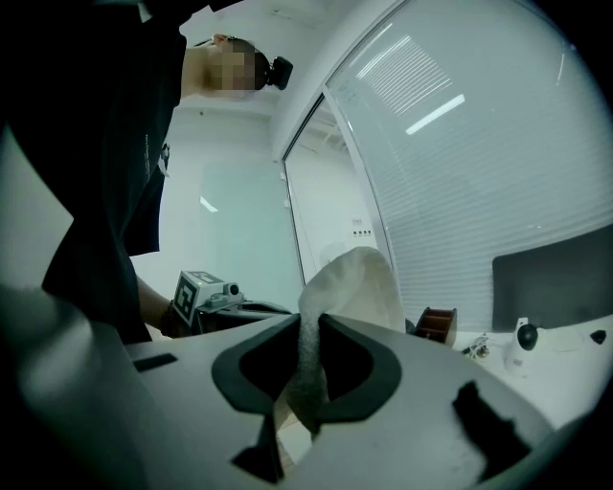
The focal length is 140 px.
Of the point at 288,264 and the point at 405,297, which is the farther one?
the point at 288,264

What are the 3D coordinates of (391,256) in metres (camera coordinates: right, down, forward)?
(0.370, 0.053, 0.587)

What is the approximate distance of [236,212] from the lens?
1.31 m

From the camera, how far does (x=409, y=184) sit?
0.50 metres

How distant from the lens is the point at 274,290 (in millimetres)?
1297

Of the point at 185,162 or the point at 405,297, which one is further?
the point at 185,162

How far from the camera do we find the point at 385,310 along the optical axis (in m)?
0.13

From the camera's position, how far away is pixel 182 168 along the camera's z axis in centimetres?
116.9

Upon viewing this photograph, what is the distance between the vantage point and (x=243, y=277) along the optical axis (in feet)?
4.01

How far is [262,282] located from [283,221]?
2.110ft

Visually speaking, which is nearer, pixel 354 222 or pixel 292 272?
pixel 292 272

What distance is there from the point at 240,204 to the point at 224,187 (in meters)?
0.27

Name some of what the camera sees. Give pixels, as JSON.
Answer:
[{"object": "cloth", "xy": [349, 282]}]

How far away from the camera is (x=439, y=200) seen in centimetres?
40.6

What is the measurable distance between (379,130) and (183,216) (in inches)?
64.91

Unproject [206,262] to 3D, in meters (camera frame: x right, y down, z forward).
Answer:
(-0.896, 0.158, 1.127)

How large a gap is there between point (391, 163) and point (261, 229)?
1.18 meters

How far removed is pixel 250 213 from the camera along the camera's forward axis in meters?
1.36
